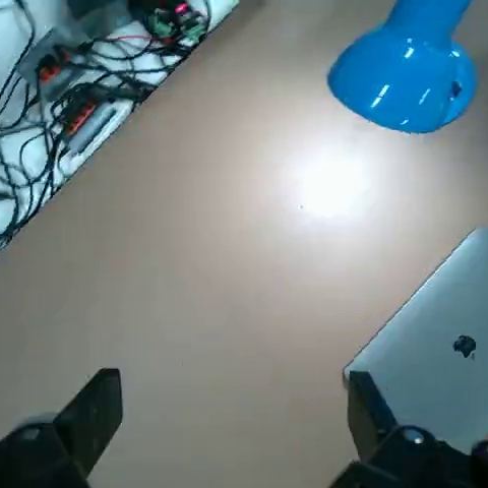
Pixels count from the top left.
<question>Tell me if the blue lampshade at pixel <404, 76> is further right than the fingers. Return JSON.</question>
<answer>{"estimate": true}</answer>
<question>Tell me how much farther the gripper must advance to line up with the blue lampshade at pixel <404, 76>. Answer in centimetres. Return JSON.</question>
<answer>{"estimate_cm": 17.5}</answer>
